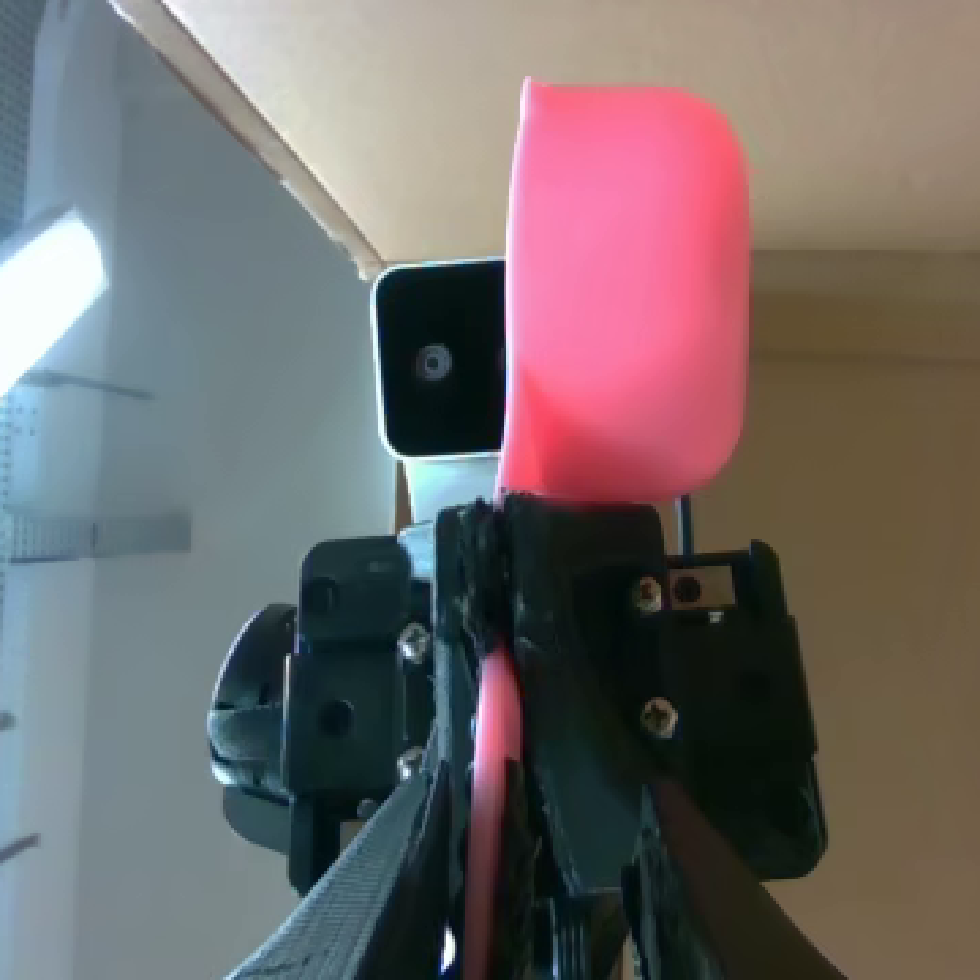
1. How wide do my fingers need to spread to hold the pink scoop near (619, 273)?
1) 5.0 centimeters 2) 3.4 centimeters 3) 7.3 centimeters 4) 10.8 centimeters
2)
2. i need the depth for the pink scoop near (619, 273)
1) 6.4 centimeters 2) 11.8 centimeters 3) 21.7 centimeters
2)
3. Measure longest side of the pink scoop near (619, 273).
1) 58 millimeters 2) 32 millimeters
1)
